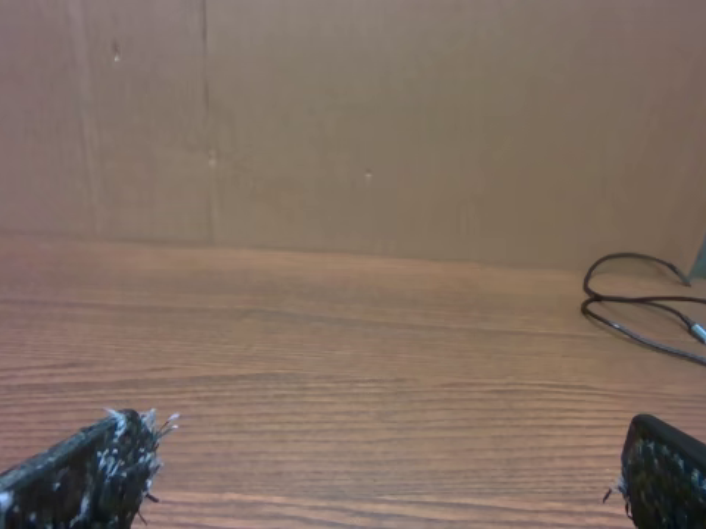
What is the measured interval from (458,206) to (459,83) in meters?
0.153

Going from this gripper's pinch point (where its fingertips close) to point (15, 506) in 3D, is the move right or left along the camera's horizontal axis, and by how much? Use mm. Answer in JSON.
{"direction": "left", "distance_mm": 51}

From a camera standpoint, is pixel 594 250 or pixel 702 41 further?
pixel 594 250

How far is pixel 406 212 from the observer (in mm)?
622

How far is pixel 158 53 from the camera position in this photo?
0.554 meters

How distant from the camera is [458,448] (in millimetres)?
341

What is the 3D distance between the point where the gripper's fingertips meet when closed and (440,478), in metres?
0.254

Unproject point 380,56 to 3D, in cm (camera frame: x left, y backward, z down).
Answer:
(-3.2, -54.5, -23.9)

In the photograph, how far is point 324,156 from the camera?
0.596 metres

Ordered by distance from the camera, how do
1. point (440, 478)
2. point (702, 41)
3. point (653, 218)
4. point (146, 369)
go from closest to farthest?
point (440, 478), point (146, 369), point (702, 41), point (653, 218)

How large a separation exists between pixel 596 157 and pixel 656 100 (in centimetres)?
9.5

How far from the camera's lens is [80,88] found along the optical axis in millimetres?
573

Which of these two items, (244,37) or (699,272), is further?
(699,272)

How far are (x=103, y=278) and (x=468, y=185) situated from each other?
442 mm

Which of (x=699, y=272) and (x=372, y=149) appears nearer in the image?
(x=372, y=149)

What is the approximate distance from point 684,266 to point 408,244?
1.325 ft

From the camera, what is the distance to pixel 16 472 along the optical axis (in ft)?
0.233

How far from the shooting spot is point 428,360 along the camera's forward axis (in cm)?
43.7

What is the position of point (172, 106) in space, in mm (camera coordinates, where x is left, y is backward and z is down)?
(210, -577, -186)

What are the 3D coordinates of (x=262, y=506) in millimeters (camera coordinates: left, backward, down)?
(54, -295, 147)

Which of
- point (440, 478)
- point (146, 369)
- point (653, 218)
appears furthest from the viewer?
point (653, 218)

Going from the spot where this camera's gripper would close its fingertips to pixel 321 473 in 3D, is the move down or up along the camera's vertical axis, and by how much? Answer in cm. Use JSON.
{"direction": "down", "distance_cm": 10.4}

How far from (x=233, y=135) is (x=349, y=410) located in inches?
14.69

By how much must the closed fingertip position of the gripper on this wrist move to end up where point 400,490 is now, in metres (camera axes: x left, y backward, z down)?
(-0.024, -0.214, 0.112)

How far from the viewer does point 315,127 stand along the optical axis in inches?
22.91

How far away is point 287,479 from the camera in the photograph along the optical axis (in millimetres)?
313

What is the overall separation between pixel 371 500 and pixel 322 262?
1.170 ft
